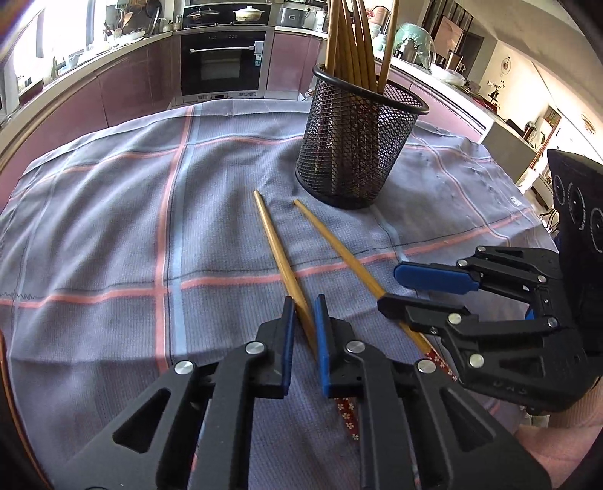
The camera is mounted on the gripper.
Checking the spot at 487,169 against the spot at 486,262, the one with less depth is the spot at 486,262.
Judging by eye, the spot at 362,230 is 17.5 cm from the camera.
The spot at 162,247 has a depth from the camera of 13.2 cm.
